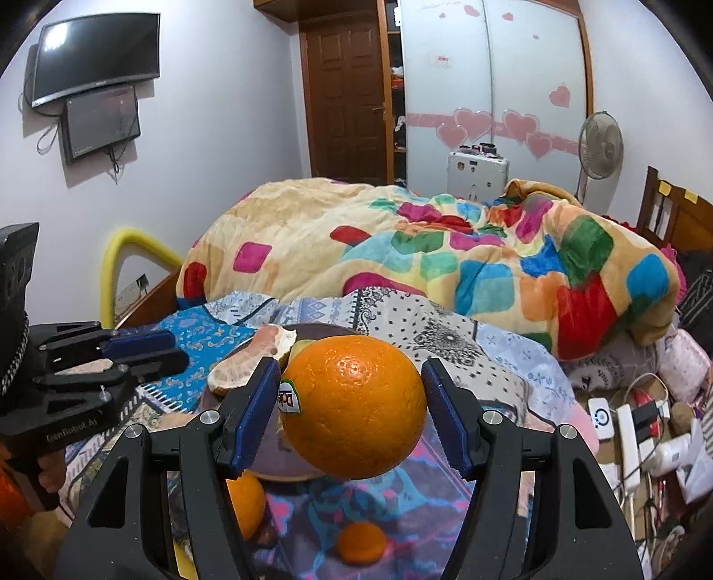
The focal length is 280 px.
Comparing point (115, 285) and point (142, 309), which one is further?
point (115, 285)

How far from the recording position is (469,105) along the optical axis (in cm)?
138.8

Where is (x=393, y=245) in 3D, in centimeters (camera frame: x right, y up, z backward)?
(9.8, 11.0, -58.3)

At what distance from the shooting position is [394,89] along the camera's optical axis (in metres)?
1.516

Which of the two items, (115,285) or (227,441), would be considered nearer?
(227,441)

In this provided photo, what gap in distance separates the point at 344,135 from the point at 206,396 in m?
2.615

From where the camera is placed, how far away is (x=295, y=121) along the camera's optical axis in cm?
228.2

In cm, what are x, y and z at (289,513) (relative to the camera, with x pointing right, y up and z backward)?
(-4.5, -16.7, -16.0)

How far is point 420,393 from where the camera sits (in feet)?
0.344

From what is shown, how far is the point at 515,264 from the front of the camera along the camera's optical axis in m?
0.503

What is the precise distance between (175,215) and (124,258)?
40.4 cm

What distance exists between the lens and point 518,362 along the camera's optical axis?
1.264 feet

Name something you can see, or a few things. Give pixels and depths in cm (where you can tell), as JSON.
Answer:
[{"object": "mandarin", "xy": [361, 541]}, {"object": "large orange", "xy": [354, 403], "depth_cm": 9.4}]

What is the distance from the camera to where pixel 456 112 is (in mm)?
1452

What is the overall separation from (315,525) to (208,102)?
1.960m

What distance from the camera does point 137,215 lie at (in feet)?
3.313

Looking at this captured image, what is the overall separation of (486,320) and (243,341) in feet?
1.258

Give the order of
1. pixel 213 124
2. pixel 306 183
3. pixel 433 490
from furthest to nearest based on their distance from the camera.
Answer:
pixel 213 124
pixel 306 183
pixel 433 490
